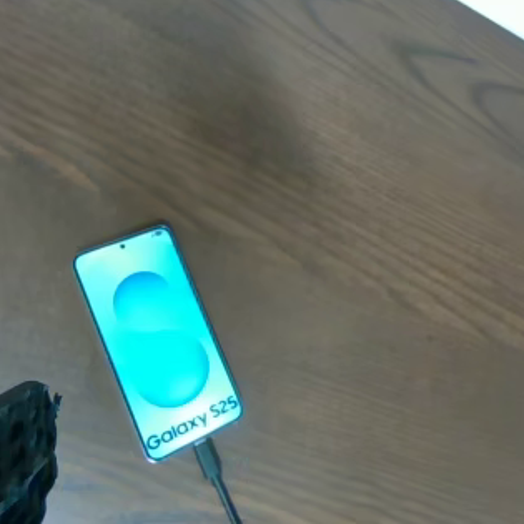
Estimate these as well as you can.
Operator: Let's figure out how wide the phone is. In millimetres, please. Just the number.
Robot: 68
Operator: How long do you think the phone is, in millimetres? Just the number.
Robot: 143
